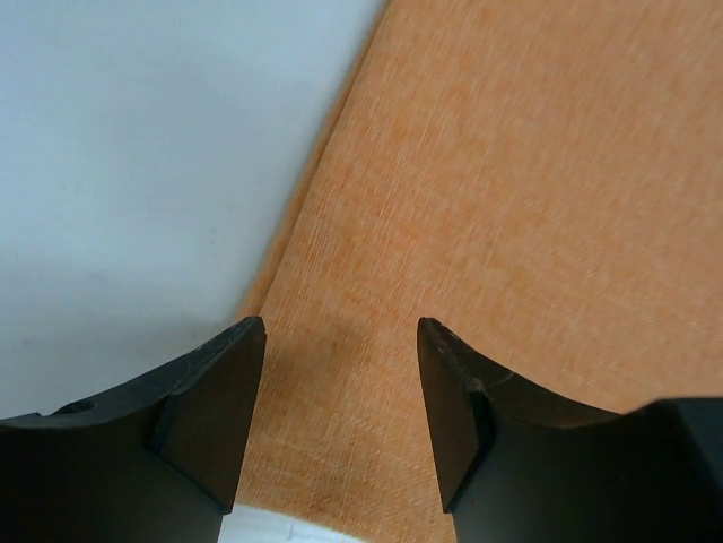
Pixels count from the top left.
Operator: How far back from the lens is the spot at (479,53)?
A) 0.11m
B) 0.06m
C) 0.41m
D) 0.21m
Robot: D)
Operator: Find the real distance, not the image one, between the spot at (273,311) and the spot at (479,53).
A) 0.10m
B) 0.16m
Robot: B)
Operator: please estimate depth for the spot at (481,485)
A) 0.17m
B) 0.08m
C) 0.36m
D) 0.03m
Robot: B)
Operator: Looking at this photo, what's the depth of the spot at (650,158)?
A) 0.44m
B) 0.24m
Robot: B)
